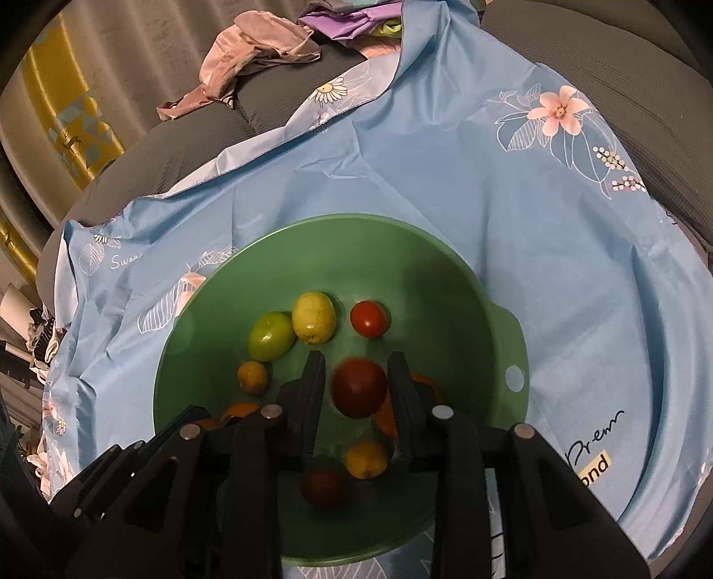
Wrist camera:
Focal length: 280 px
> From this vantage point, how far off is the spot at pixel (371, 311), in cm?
About 19.6 cm
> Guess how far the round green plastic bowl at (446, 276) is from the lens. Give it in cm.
About 14.3 cm
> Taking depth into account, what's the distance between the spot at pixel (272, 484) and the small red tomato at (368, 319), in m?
About 0.148 m
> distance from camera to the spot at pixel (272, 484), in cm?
About 5.2 cm
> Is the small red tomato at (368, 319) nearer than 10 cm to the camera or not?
No
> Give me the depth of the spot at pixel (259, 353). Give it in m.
About 0.202 m
